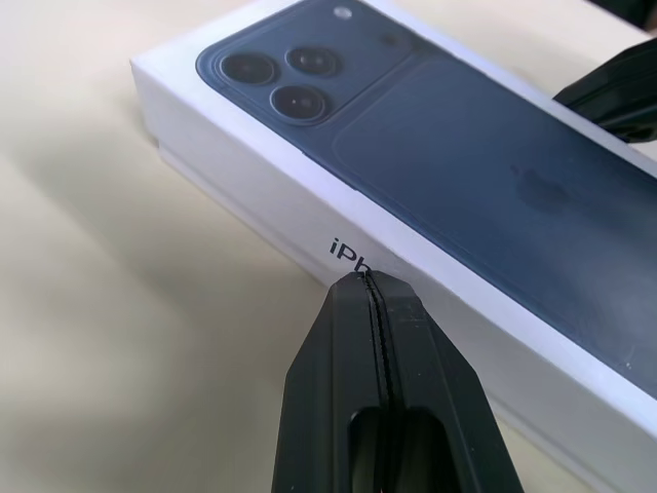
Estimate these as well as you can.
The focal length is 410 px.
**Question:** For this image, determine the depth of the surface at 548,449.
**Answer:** 10.4 centimetres.

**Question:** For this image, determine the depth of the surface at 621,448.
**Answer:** 8.9 centimetres.

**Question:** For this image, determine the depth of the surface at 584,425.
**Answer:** 9.0 centimetres.

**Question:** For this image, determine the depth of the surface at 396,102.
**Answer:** 12.1 centimetres.

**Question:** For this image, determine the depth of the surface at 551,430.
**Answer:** 9.8 centimetres.

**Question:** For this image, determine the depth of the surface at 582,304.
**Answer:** 9.4 centimetres.

